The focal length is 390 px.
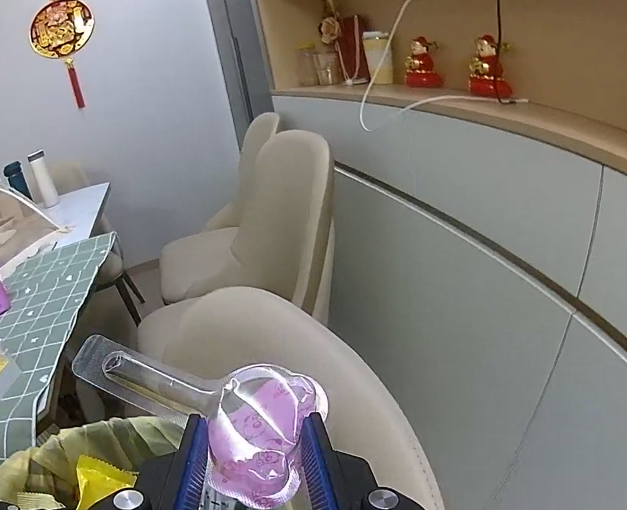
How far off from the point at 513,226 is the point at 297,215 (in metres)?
0.48

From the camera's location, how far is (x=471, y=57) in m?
0.73

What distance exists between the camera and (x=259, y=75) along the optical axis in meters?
1.53

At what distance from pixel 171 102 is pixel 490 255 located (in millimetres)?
1995

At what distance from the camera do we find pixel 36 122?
172.7 centimetres

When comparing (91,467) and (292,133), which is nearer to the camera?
(91,467)

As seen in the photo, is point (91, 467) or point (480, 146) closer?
point (91, 467)

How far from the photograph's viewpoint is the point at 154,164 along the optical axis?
2125 mm

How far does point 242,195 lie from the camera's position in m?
1.50

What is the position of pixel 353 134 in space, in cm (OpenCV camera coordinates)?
(10.3, -29.2, 91.2)

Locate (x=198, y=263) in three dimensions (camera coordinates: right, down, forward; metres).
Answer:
(-0.394, 0.025, 1.308)

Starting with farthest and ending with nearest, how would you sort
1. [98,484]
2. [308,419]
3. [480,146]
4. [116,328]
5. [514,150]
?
[116,328], [480,146], [514,150], [98,484], [308,419]

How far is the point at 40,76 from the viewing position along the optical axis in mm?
1634

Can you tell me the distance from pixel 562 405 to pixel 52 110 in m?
2.45

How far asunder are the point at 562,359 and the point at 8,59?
2600mm

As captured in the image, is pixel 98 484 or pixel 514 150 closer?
pixel 98 484

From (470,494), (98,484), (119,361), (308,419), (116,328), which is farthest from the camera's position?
(116,328)

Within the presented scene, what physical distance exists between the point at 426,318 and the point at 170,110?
1.88m

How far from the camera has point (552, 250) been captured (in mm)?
462

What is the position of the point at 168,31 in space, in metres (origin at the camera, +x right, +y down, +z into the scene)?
(-0.739, -1.308, 1.845)

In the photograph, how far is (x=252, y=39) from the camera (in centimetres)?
145.1

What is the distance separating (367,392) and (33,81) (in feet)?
7.79

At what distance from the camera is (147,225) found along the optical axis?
225.0cm
